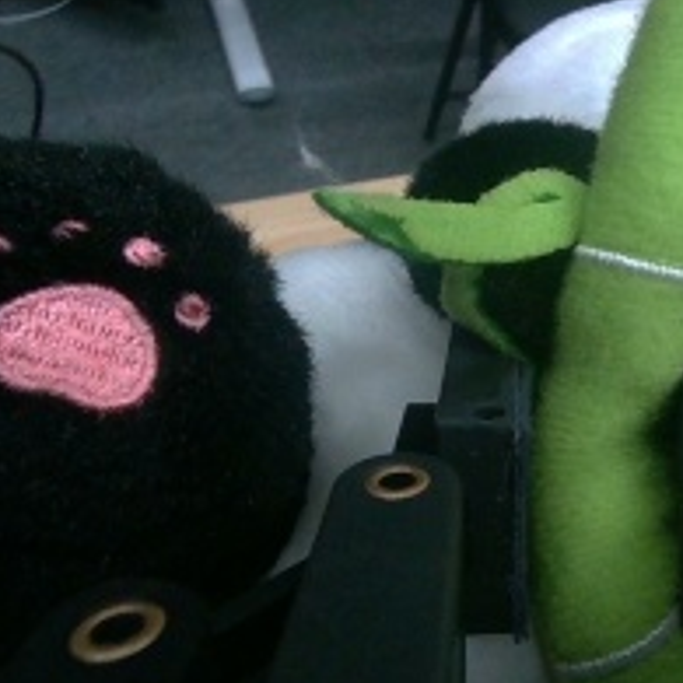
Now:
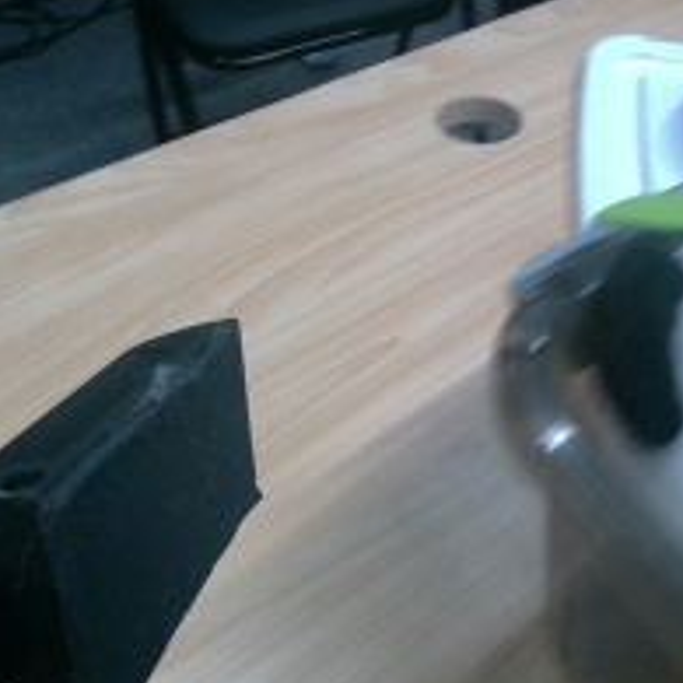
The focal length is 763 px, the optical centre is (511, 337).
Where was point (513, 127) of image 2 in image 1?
out of view
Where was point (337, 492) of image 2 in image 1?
hidden
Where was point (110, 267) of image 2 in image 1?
hidden
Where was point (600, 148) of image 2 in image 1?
out of view
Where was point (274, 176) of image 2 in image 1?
hidden
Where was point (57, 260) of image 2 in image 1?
hidden
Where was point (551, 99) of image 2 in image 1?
out of view
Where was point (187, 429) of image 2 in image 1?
on the gripper
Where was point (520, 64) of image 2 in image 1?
out of view
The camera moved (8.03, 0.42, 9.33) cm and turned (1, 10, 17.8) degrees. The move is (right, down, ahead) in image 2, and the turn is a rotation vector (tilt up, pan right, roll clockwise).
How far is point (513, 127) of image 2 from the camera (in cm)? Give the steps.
Match in image 1: out of view, so can't triangulate
Depth ≈ 44.8 cm
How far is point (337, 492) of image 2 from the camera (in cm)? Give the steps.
Match in image 1: hidden, so can't triangulate
Depth ≈ 27.5 cm
